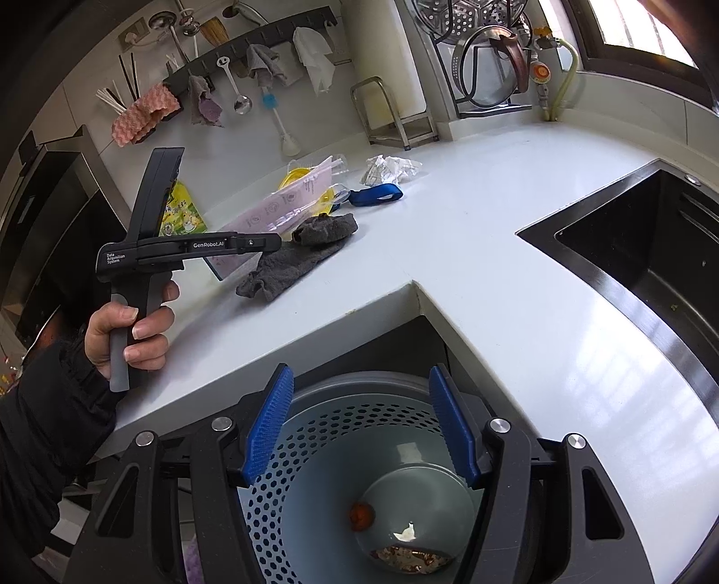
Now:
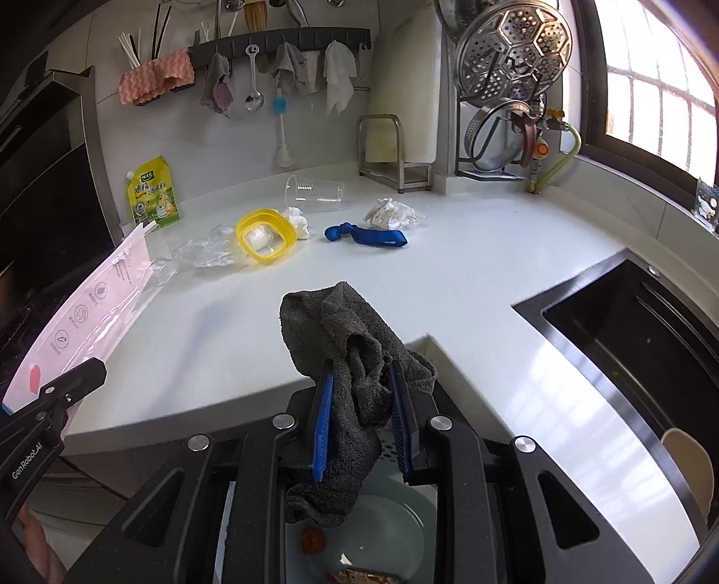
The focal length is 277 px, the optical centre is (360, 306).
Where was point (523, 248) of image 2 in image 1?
[535, 173]
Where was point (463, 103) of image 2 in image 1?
[440, 45]
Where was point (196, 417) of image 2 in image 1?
[206, 396]
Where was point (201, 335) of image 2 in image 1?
[214, 324]
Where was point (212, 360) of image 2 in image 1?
[219, 343]
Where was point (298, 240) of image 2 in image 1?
hidden
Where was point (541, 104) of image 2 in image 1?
[525, 26]
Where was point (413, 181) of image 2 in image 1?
[418, 135]
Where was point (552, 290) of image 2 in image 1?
[569, 209]
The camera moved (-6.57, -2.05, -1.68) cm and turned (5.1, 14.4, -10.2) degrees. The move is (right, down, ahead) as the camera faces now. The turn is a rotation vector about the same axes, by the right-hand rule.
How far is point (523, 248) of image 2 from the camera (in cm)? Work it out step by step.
Same point in image 1: (535, 173)
Lens distortion: too large to triangulate
Depth by eye ≈ 33.5 cm
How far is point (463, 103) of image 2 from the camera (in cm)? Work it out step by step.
Same point in image 1: (440, 45)
Lens distortion: too large to triangulate
Depth by eye ≈ 41.1 cm
